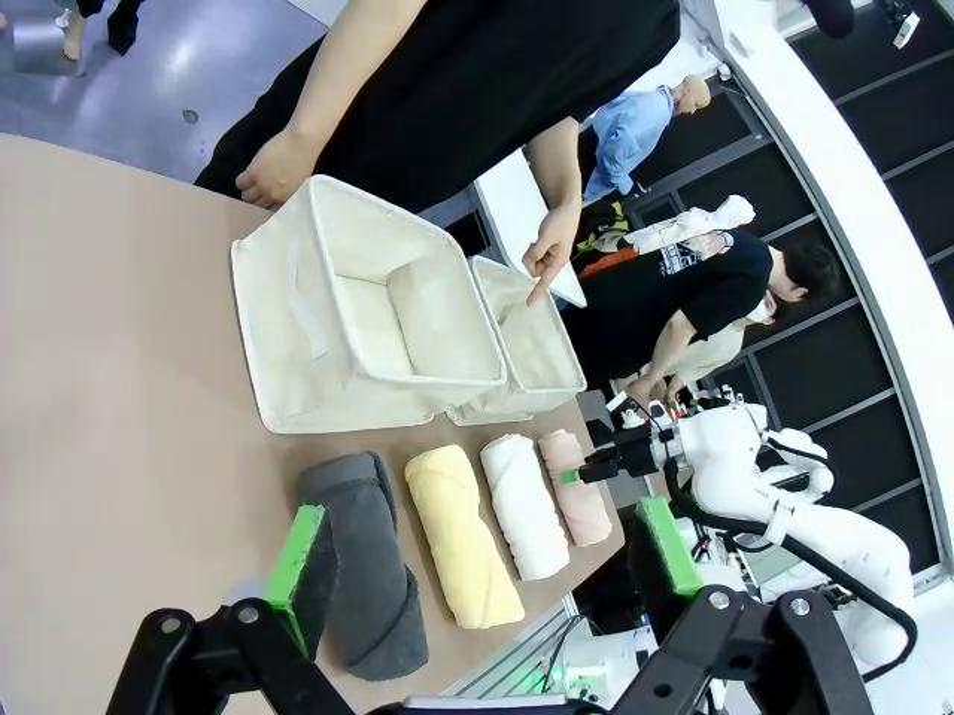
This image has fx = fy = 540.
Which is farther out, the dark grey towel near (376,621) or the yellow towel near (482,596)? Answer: The yellow towel
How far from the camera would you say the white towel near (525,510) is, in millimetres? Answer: 735 millimetres
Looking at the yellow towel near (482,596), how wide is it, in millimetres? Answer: 70 millimetres
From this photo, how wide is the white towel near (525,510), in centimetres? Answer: 8.1 centimetres
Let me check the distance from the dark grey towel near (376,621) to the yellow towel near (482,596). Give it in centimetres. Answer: 17.5 centimetres
